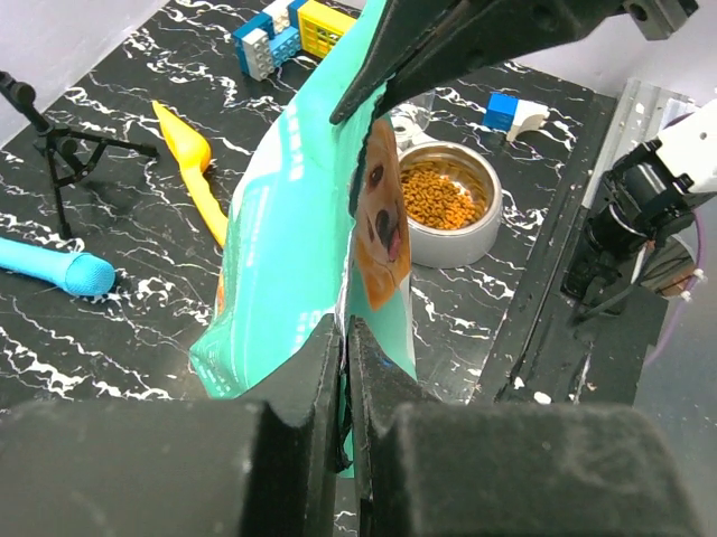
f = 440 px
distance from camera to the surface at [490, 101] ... 0.604 metres
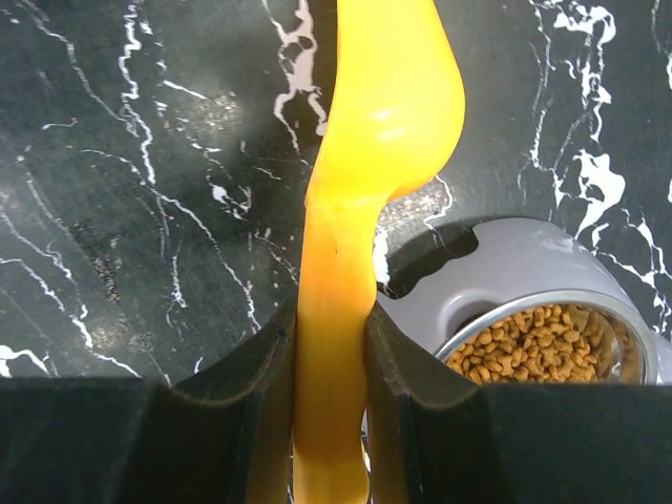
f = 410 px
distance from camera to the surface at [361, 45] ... 0.128 metres
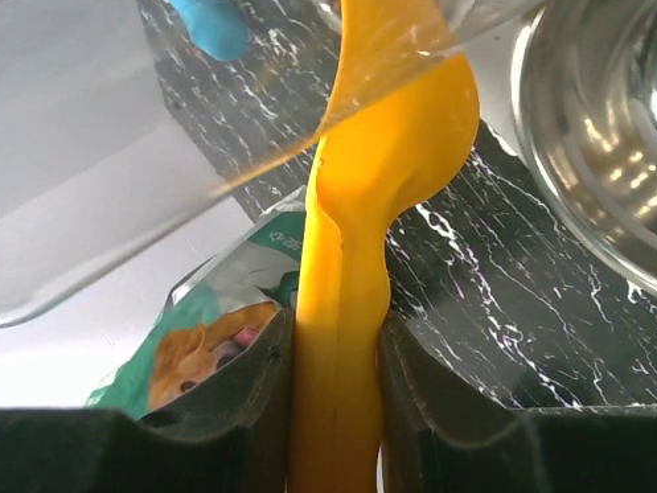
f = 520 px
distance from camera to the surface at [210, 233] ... 0.986 metres
